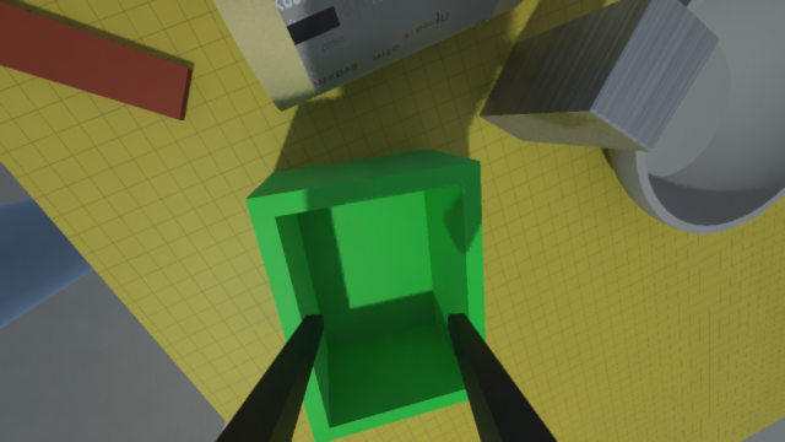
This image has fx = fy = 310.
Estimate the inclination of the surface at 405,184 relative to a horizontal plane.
0 deg.
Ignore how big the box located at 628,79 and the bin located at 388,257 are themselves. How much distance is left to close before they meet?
3.1 cm.
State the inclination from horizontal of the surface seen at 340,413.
90 deg.
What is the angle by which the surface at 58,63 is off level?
0 deg.
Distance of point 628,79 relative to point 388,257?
12.3 cm.
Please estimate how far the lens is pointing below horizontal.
69 deg.
